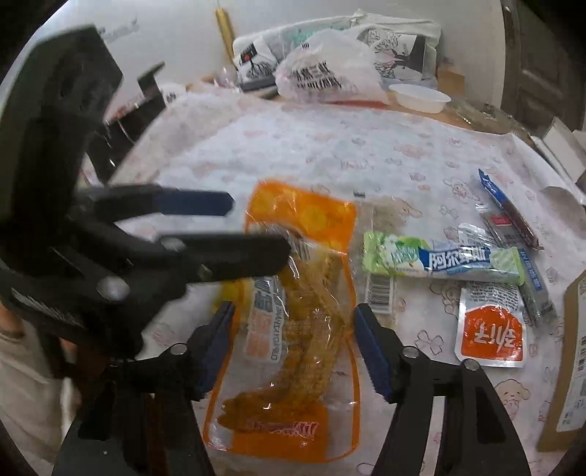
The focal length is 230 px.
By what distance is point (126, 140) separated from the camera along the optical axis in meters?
0.420

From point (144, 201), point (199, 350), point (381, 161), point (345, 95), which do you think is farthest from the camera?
point (345, 95)

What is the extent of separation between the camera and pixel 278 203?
5.91 inches

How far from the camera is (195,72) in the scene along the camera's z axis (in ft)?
4.744

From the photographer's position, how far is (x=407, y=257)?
0.138 metres

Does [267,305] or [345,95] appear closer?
[267,305]

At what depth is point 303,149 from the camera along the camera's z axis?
0.947 feet

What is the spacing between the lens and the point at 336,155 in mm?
265

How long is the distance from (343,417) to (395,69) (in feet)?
5.173

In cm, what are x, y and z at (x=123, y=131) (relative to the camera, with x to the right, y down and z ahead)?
(-44.1, -30.9, 40.3)

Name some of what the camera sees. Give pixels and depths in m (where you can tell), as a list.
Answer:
- small sauce sachet (491, 330)
- long candy pack (443, 259): 0.131 m
- clear pouch (293, 311)

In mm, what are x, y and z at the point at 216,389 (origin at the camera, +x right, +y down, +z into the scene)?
(-50, 92, 122)

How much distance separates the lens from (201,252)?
7.1 cm

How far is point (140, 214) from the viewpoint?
122 millimetres

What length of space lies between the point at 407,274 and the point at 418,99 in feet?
1.334

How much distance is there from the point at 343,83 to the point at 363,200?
0.974ft

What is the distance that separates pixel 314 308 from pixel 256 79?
1.911 m

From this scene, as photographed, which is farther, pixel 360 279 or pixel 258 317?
pixel 360 279
